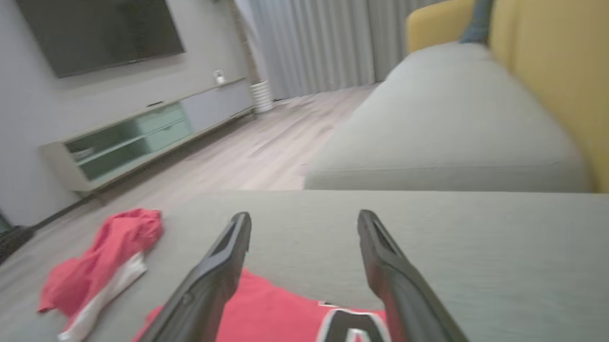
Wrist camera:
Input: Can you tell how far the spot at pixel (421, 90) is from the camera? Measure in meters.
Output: 0.995 m.
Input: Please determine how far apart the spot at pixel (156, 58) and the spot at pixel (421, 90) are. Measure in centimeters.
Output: 247.6 cm.
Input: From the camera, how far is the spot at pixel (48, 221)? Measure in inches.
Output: 69.7 in.
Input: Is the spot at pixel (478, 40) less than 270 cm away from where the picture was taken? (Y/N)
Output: Y.
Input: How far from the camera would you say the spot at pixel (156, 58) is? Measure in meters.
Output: 2.522 m.
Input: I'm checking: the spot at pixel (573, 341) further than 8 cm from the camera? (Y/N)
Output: Y.
